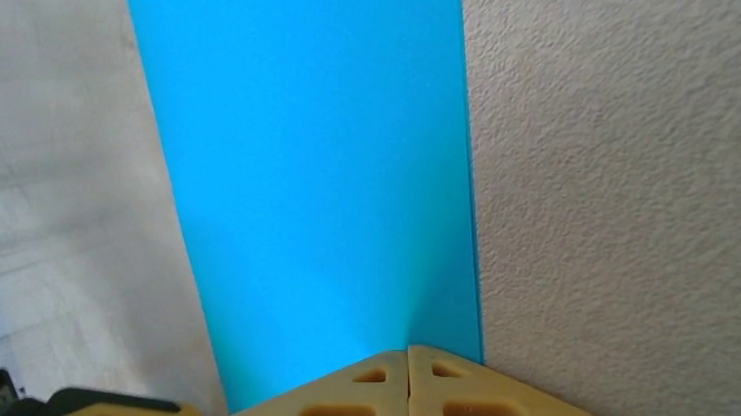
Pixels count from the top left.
Q: How far in front of the end effector tip, along its axis, is the teal paper located at (294, 5)? Tell me briefly.
A: 0.7 inches or so.
Q: Work out how far left or right the teal paper located at (294, 5) is from the claw. Tell me briefly.
A: 0.8 inches to the left or so.
